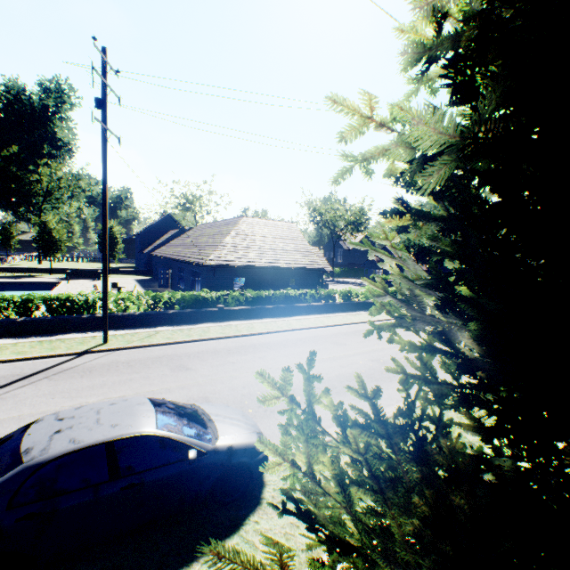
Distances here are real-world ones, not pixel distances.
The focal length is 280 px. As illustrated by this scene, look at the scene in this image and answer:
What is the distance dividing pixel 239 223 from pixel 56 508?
2336 cm

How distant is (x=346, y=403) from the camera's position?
28.9 ft

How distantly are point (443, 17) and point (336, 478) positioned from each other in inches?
113

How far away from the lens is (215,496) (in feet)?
15.6

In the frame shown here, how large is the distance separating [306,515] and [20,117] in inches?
2887

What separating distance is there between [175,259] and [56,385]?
2017cm

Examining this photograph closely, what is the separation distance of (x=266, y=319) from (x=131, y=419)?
573 inches

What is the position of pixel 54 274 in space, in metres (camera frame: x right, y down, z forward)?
(-30.65, -1.36, 37.94)

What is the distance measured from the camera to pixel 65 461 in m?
3.81

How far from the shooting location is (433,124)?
100cm

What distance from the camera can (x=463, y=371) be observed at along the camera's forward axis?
1.56 meters

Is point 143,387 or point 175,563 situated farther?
point 143,387

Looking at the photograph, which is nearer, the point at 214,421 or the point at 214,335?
the point at 214,421

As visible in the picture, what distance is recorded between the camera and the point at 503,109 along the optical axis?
4.68 feet

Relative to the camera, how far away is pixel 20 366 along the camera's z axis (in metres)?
10.0

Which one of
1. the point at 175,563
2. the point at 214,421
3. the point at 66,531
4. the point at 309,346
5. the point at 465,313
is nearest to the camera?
the point at 465,313

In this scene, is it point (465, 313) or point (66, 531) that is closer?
point (465, 313)

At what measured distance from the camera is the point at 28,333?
43.2ft

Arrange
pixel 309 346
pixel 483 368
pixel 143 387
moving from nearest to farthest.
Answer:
pixel 483 368, pixel 143 387, pixel 309 346

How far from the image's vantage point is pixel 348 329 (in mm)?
18188

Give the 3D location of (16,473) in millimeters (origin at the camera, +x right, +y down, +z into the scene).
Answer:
(-3353, 2352, 3559)

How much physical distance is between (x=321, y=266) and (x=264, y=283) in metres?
5.92

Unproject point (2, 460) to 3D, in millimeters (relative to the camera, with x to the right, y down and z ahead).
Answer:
(-3746, 2318, 3775)
